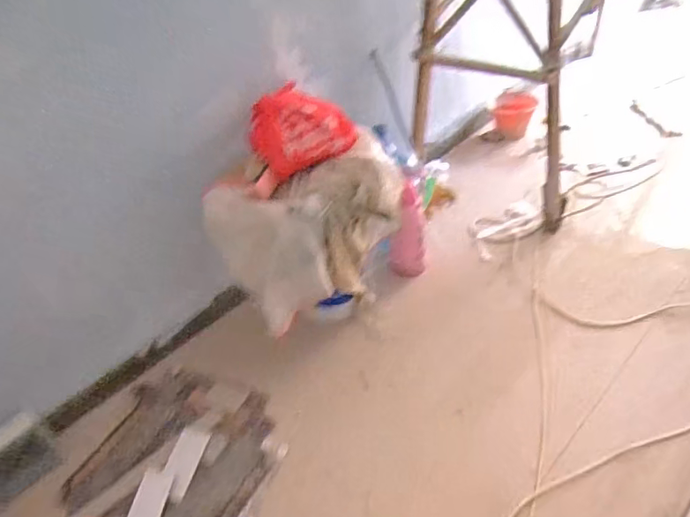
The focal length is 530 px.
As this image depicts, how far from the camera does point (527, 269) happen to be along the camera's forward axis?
87.39 inches

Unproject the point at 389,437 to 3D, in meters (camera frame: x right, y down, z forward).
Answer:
(0.136, 0.545, 1.619)

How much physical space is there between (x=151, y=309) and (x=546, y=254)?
1628mm

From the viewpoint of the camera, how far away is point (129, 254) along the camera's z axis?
5.782 feet

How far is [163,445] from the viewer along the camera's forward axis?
1.634 metres

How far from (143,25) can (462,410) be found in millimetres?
1505

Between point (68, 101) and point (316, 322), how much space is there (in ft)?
3.247

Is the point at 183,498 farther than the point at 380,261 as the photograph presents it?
No

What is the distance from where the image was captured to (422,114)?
2469mm

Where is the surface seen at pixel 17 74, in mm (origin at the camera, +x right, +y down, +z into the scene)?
(-800, -449, 1296)

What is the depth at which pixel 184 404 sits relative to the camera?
5.715 feet

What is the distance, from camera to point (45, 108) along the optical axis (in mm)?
1400

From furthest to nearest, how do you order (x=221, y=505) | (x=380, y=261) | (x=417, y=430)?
(x=380, y=261)
(x=417, y=430)
(x=221, y=505)

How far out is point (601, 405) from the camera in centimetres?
156.0

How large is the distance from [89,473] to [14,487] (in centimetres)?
21.2

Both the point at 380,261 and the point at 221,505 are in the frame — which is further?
the point at 380,261

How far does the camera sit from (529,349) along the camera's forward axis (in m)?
1.796

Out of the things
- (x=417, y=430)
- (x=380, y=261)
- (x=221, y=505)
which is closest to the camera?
(x=221, y=505)

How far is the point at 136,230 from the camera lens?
1799 mm

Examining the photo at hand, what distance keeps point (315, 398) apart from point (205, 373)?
1.319ft

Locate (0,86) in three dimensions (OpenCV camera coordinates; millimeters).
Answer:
(-826, -414, 1273)

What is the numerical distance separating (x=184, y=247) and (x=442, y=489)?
1.146 m

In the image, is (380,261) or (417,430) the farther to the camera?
(380,261)
